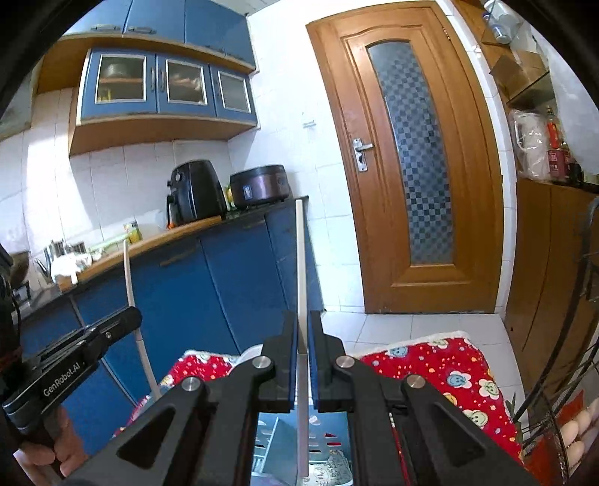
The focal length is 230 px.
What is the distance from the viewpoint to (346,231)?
1309 millimetres

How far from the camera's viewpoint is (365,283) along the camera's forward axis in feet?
4.391

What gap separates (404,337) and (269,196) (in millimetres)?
1046

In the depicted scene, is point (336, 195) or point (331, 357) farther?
point (336, 195)

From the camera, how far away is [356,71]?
0.898 metres

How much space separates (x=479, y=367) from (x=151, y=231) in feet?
4.250

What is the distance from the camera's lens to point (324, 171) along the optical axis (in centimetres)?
123.4

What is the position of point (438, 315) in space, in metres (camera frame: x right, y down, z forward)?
(0.841, 0.339, 1.182)

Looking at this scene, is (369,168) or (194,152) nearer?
(369,168)

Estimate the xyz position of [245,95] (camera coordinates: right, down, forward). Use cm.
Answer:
(-34.7, -105.0, 115.7)

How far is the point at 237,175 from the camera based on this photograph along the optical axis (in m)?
1.127

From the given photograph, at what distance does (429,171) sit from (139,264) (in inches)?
50.01

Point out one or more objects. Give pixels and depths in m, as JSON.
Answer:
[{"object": "holder", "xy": [330, 437], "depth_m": 0.146}]

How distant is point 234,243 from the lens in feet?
2.813

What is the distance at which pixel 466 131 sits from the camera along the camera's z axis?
30.86 inches

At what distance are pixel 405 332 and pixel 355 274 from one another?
0.469 metres

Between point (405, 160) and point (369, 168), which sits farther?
point (369, 168)

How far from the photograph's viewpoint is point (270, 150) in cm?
133.0
